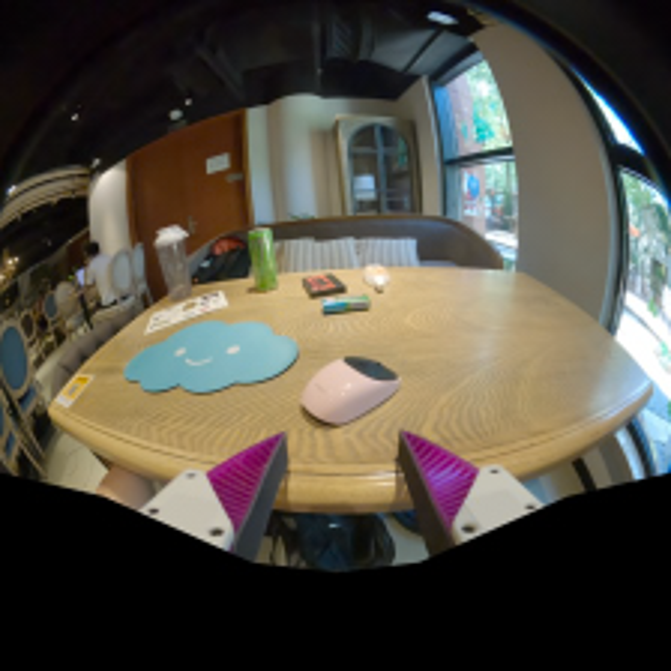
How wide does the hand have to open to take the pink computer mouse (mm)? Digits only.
59
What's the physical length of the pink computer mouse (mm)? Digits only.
95
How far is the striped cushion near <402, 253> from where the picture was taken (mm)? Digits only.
1365
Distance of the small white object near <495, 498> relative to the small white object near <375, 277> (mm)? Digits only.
554
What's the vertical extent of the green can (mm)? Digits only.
147
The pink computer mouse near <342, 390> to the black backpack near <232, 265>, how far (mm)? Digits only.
1471
